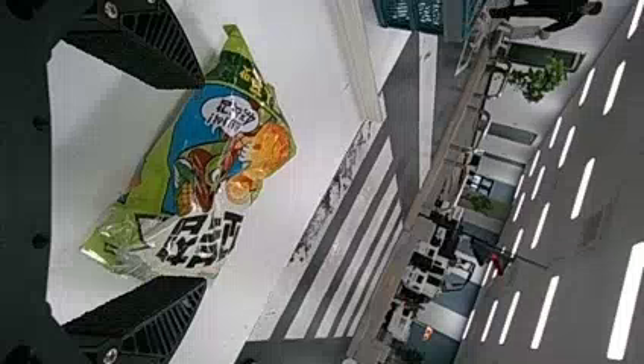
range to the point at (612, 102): 6484 mm
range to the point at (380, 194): 4095 mm
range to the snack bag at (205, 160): 268 mm
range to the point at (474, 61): 6867 mm
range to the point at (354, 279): 4494 mm
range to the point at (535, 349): 5191 mm
